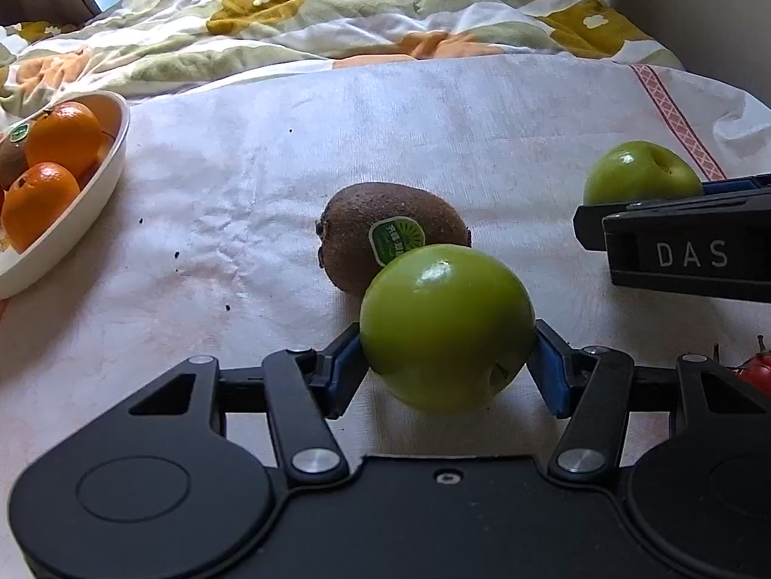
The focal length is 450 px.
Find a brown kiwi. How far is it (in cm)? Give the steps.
Pixel: (388, 234)
Edge pixels: (318, 257), (443, 200)
Size in the image = sqrt((443 - 318)**2 + (257 - 200)**2) = 137 px
True size ~ 5.6 cm
Distance from the camera = focal length * true size / size in the image = 450 * 5.6 / 137 = 18.4 cm
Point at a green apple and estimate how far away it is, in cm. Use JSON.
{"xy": [446, 327], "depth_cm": 11.5}
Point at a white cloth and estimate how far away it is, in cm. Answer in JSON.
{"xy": [394, 125], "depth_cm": 27.9}
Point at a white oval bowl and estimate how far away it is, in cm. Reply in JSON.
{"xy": [114, 149], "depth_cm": 21.2}
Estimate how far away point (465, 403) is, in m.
0.122
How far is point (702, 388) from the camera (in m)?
0.079
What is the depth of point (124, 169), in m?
0.251
